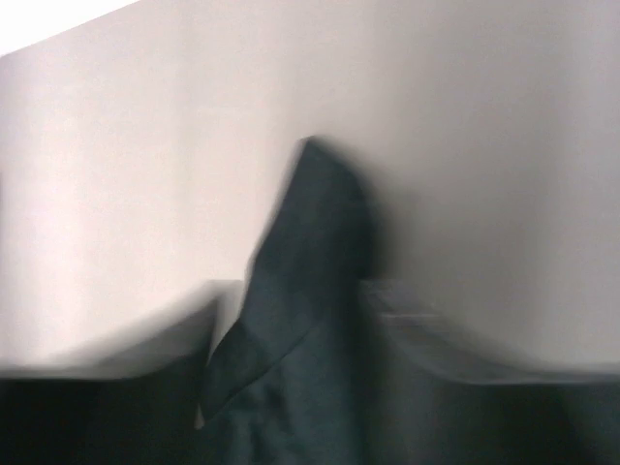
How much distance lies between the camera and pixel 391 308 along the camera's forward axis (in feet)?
0.373

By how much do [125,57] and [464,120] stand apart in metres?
0.221

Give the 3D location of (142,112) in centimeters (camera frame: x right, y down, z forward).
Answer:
(-10.6, -7.8, 23.9)

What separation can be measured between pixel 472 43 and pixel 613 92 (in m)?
0.046

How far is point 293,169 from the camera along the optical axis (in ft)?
0.546

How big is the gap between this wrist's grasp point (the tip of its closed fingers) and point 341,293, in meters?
0.018

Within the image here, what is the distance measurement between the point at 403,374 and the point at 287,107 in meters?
0.138

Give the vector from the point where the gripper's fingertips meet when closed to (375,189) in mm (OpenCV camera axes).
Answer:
(30, -39, 4)

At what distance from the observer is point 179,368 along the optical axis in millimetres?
70

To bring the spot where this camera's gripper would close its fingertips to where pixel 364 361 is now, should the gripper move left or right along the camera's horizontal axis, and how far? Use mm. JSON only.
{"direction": "right", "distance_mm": 21}

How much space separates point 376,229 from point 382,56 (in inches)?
2.72

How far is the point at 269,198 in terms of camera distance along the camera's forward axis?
187 mm

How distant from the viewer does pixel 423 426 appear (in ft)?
0.206

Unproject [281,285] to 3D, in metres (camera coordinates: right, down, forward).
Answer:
(-0.011, 0.019, 0.149)

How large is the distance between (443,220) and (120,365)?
11.6cm

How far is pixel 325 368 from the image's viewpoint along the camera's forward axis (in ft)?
0.440

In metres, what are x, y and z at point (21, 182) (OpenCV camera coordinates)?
(-0.268, -0.049, 0.349)

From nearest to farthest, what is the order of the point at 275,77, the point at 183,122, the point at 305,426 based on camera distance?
the point at 305,426 < the point at 275,77 < the point at 183,122

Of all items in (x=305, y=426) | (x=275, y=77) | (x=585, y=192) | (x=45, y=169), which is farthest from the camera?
(x=45, y=169)

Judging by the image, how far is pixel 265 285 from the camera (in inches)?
5.97

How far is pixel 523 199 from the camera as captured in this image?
0.127 metres

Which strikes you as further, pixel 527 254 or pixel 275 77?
pixel 275 77

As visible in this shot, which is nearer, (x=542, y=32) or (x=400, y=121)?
(x=542, y=32)

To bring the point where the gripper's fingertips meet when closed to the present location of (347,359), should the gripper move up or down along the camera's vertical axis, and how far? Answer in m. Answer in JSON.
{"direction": "down", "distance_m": 0.024}

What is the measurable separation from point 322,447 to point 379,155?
0.370 ft

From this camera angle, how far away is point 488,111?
0.131m

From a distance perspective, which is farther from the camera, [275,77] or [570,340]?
[275,77]
